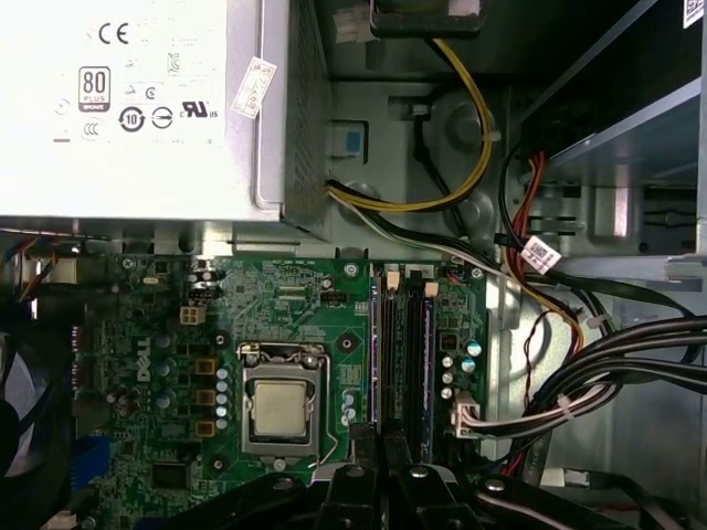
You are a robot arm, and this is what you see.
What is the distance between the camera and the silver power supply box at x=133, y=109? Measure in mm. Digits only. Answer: 115
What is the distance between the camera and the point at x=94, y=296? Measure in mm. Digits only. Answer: 244
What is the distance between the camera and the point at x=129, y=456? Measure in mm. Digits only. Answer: 261
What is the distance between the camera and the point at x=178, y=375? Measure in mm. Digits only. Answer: 259
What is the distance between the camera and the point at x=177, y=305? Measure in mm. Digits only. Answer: 259
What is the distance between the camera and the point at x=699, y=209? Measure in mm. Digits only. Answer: 109
